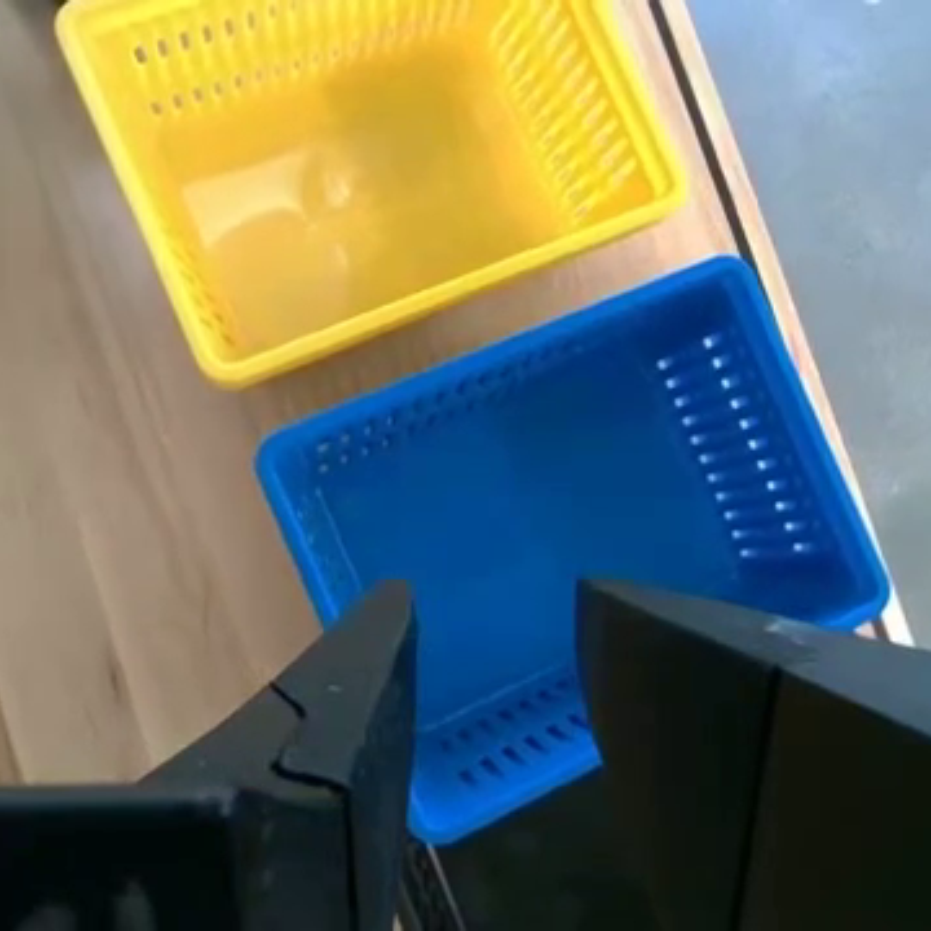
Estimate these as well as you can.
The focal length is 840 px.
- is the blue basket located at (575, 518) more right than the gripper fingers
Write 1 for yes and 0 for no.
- 1
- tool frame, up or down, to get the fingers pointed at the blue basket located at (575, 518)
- down
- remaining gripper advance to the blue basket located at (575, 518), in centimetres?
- roughly 20.3 centimetres
